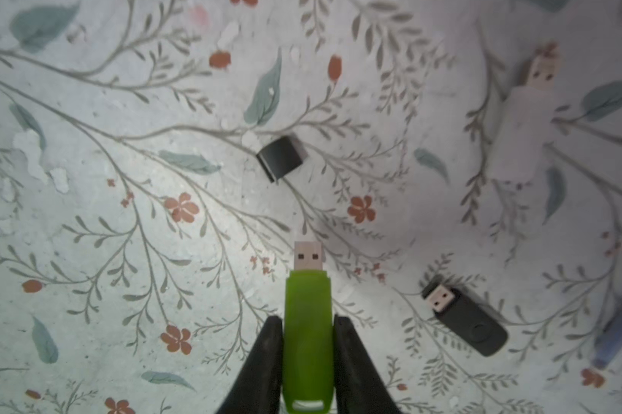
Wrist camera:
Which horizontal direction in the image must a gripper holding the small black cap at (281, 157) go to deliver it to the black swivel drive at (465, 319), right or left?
right
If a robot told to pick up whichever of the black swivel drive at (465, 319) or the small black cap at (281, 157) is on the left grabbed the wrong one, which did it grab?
the black swivel drive
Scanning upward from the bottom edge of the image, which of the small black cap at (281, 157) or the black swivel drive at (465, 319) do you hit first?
the black swivel drive
